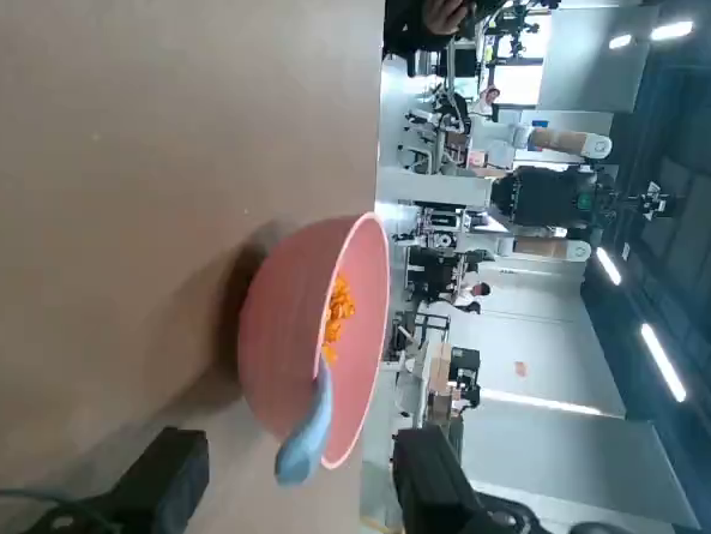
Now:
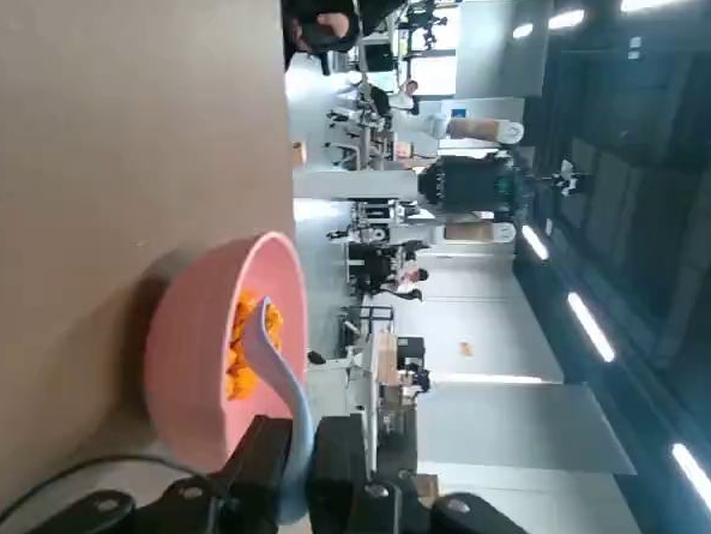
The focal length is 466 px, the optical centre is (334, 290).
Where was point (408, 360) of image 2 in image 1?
[461, 372]
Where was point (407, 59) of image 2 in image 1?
[489, 66]
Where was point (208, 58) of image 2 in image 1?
[319, 43]
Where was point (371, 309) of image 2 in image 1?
[426, 316]
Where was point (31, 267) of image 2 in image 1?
[162, 216]
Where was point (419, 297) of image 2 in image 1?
[477, 310]
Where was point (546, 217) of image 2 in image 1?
[624, 241]
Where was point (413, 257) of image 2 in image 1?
[475, 269]
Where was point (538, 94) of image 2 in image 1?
[630, 109]
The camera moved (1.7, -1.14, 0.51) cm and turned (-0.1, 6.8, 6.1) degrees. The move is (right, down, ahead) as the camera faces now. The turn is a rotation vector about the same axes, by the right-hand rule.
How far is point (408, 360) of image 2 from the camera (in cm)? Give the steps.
Match in image 1: (461, 372)
Lens distortion: small
Without the rotation = (461, 372) rotated by (0.1, -6.8, -6.1) degrees = (411, 358)
Disparity in x = 411 − 408 = 3 px, too small to triangulate
Estimated depth ≈ 255.6 cm
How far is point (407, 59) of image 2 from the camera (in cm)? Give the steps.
Match in image 1: (489, 66)
Lens distortion: small
Without the rotation = (489, 66) rotated by (0.1, -6.8, -6.1) degrees = (406, 59)
Disparity in x = 406 − 407 = -1 px, too small to triangulate
Estimated depth ≈ 748.9 cm
